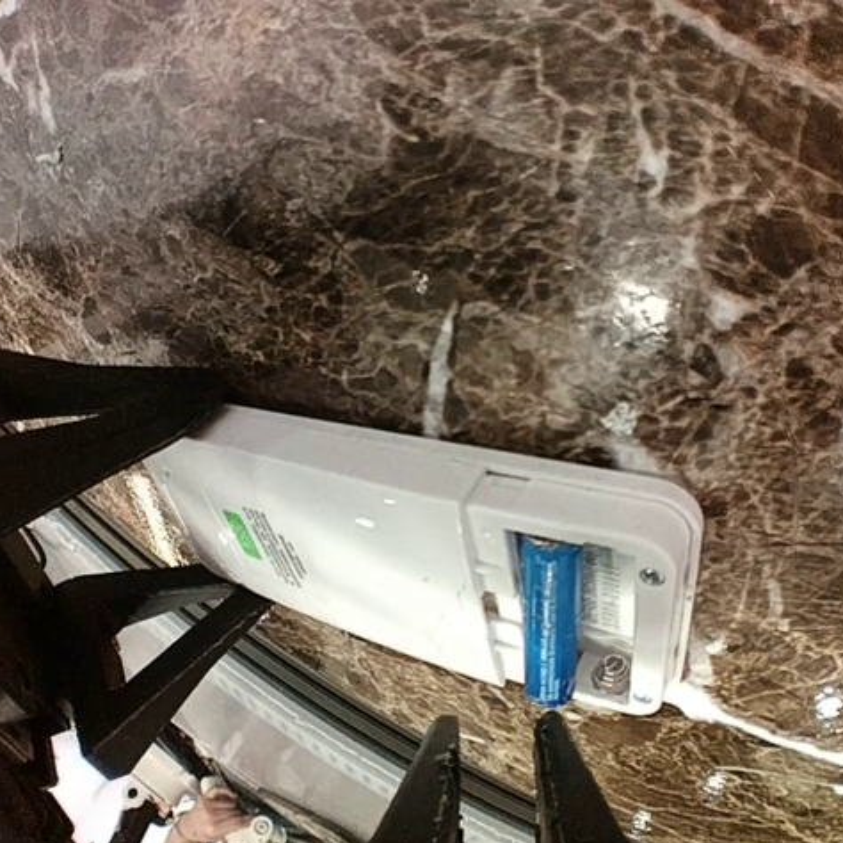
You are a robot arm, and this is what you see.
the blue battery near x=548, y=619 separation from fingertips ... 0.022 m
